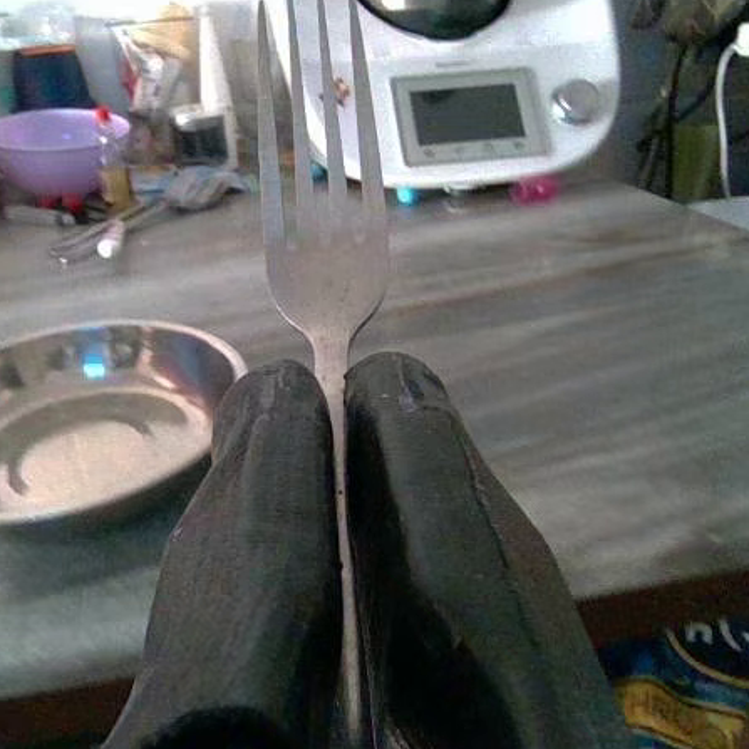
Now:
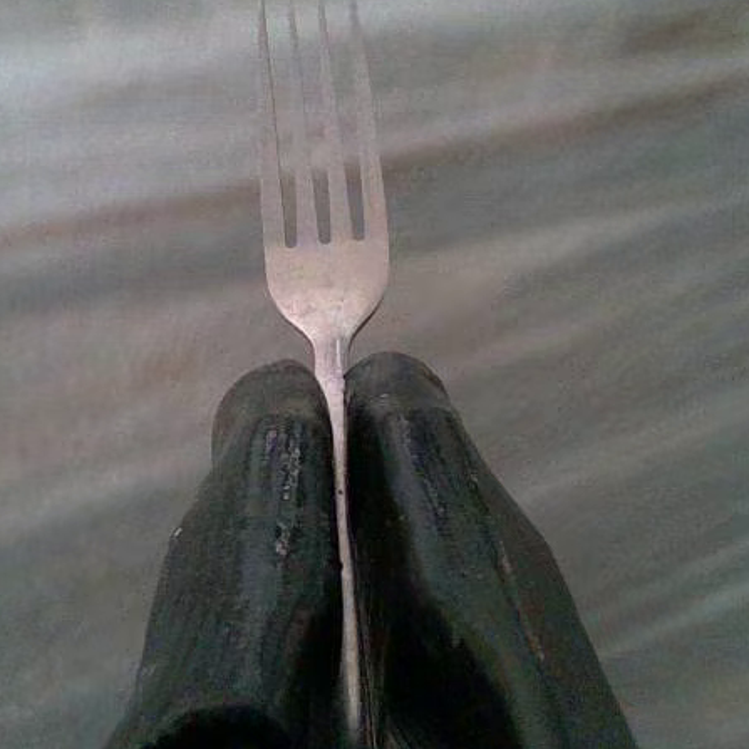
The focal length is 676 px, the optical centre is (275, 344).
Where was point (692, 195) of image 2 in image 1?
[626, 300]
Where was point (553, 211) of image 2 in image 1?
[560, 308]
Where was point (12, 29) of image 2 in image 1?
[261, 246]
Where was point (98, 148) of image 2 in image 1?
hidden
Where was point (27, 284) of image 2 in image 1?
hidden
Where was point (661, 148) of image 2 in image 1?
[611, 283]
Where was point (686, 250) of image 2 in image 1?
[622, 318]
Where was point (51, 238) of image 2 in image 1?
hidden
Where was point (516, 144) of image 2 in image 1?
[540, 284]
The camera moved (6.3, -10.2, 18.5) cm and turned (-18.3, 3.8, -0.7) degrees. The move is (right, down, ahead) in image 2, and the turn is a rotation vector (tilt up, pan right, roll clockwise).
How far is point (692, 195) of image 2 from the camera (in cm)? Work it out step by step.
In image 1: (626, 300)
Lens distortion: small
Without the rotation = (626, 300) rotated by (18.3, -3.8, 0.7) degrees = (596, 80)
Parallax in y = 80 - 195 = -115 px
Pixels from centre = 80 - 344 = -264 px
Depth = (focal length * move down - pixels from centre * move ahead) / parallax = (676 * (-10.2) - (-264) * 18.5) / (-115) = (-6895.2 - (-4884)) / (-115) = -2011.2 / (-115) = 17.5 cm
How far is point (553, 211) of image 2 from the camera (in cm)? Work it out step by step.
In image 1: (560, 308)
Lens distortion: small
Without the rotation = (560, 308) rotated by (18.3, -3.8, 0.7) degrees = (528, 87)
Parallax in y = 87 - 211 = -124 px
Pixels from centre = 87 - 344 = -257 px
Depth = (focal length * move down - pixels from centre * move ahead) / parallax = (676 * (-10.2) - (-257) * 18.5) / (-124) = (-6895.2 - (-4754.5)) / (-124) = -2140.7 / (-124) = 17.3 cm
